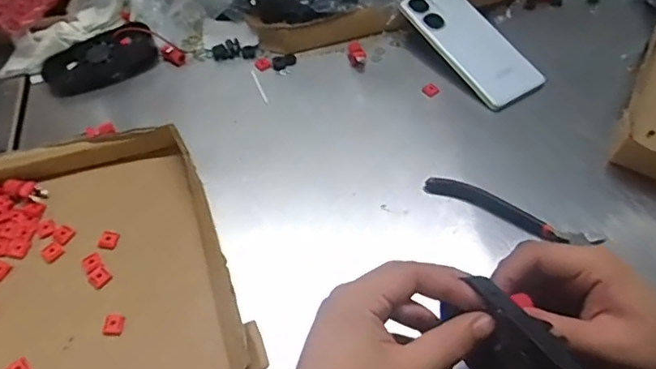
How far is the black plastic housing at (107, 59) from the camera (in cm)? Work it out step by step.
Edge pixels: (45, 82), (153, 38)
Actual size ~ 12.2 cm
Size in the image = sqrt((153 - 45)**2 + (82 - 38)**2) = 117 px
Focal length ~ 540 px
Distance = focal length * actual size / size in the image = 540 * 12.2 / 117 = 56.3 cm
